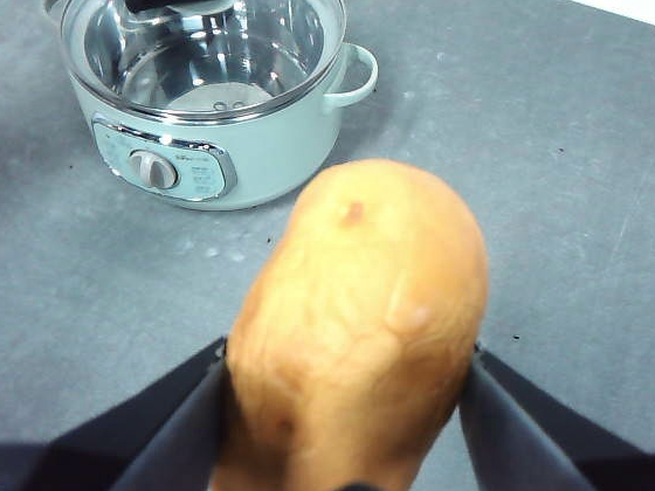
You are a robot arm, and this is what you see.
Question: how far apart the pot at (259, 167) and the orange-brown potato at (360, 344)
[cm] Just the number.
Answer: 38.0

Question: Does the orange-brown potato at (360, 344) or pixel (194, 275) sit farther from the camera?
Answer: pixel (194, 275)

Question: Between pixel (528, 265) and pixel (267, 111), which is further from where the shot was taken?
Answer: pixel (528, 265)

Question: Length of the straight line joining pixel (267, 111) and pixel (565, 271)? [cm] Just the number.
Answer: 32.4

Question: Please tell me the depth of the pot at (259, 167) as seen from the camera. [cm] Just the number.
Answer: 45.6

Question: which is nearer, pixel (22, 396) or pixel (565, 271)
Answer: pixel (22, 396)

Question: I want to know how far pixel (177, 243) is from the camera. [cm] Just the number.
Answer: 50.4

